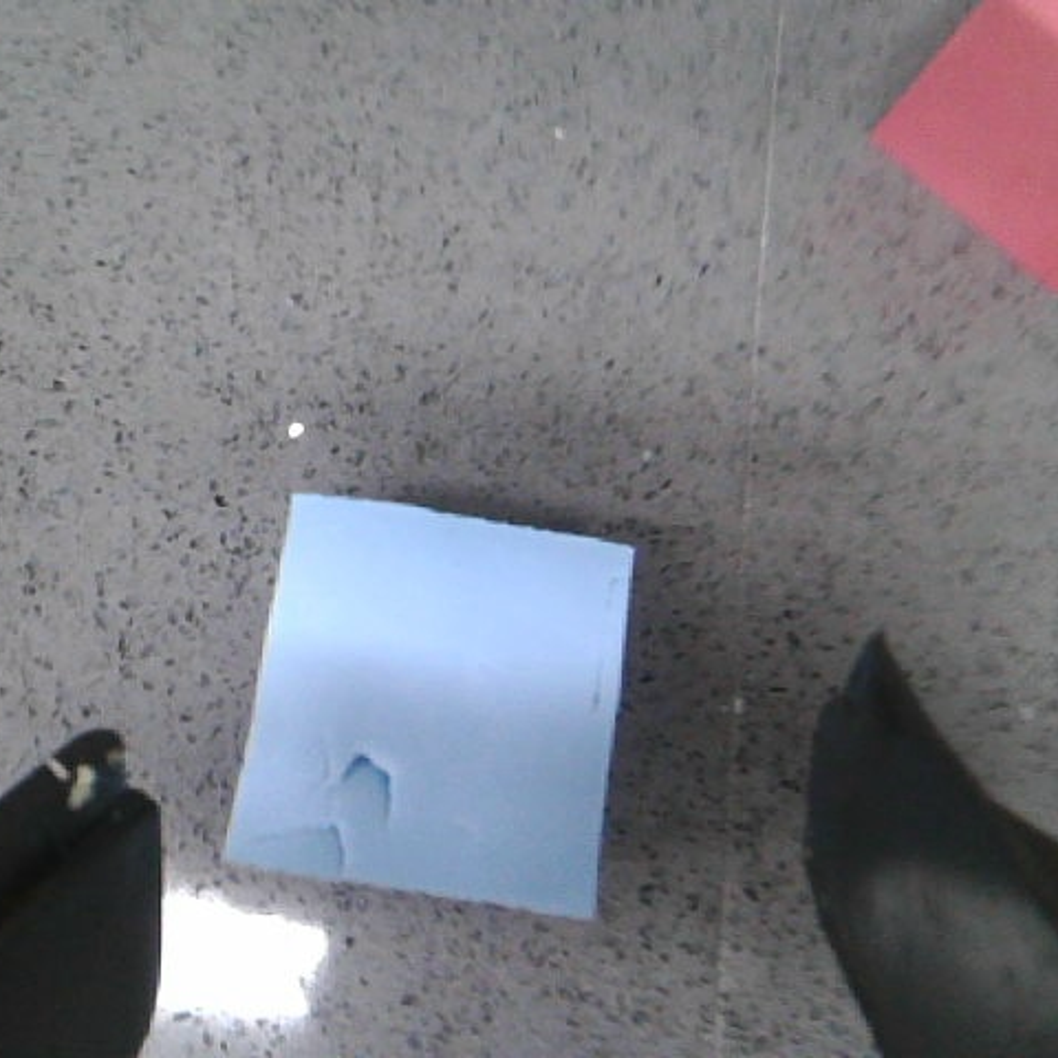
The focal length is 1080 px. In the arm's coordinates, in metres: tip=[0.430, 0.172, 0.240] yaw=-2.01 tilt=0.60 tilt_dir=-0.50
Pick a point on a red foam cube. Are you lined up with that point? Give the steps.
Red foam cube: at (1030, 122)
Going straight down, the gripper lands at: (465, 789)
Offset right in the image ~ 0.126 m
Offset up in the image ~ 0.136 m
Image right, in the arm's axes = (cos(yaw), sin(yaw)) = (cos(-2.01), sin(-2.01)) = (-0.425, -0.905)
Image up, in the arm's axes = (-sin(yaw), cos(yaw)) = (0.905, -0.425)
Move = offset right * image right + offset up * image up = 0.126 * (-0.425, -0.905) + 0.136 * (0.905, -0.425) = (0.070, -0.172) m
New position = tip + move = (0.430, 0.172) + (0.070, -0.172) = (0.500, 0.000) m
Distance to move = sqrt(0.070**2 + (-0.172)**2) = 0.186 m
Lined up (within 0.02 m)? 0.186 >= 0.02, so no
